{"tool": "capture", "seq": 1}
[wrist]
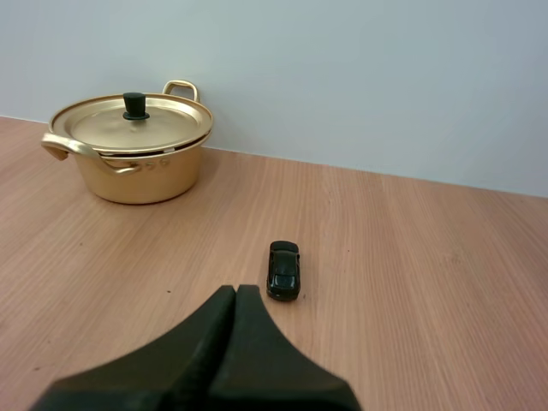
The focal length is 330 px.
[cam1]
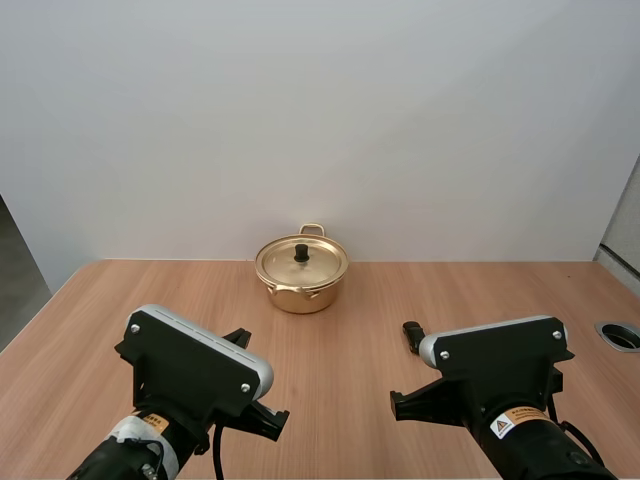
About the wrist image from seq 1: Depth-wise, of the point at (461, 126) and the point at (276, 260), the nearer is the point at (276, 260).
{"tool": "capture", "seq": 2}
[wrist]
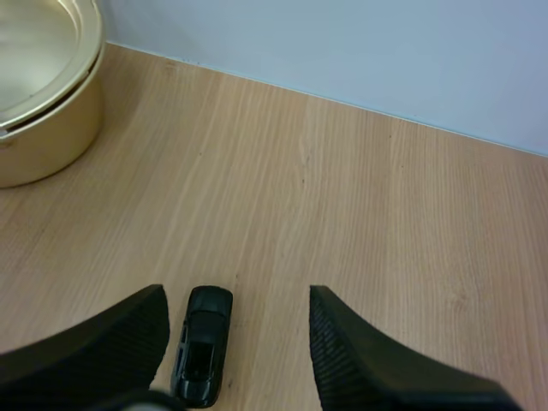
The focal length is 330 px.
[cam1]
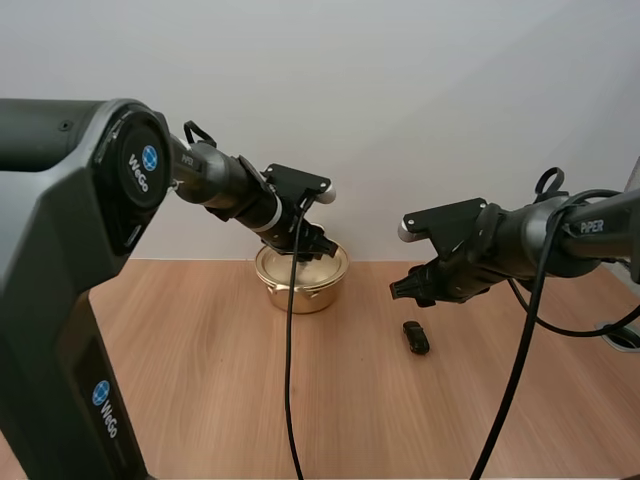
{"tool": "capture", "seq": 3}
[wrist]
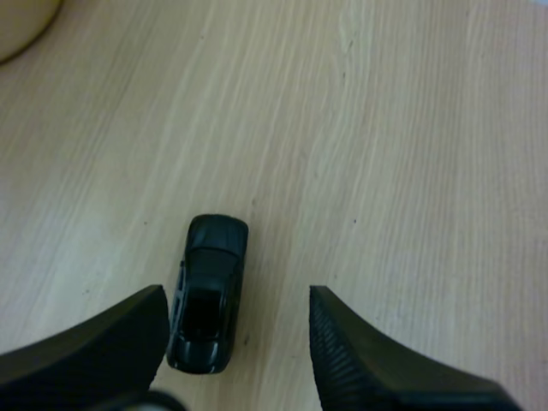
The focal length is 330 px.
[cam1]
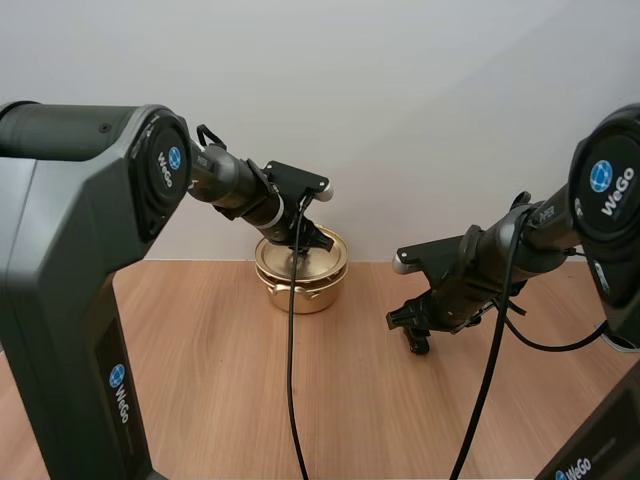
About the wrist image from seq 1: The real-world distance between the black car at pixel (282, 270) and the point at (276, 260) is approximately 0.5 inches.
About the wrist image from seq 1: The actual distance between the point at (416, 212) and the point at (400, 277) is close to 4.9 inches.
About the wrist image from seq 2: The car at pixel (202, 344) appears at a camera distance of 7.2 inches.
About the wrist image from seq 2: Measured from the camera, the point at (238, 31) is 10.6 inches away.
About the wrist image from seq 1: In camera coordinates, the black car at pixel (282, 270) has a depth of 10.7 inches.
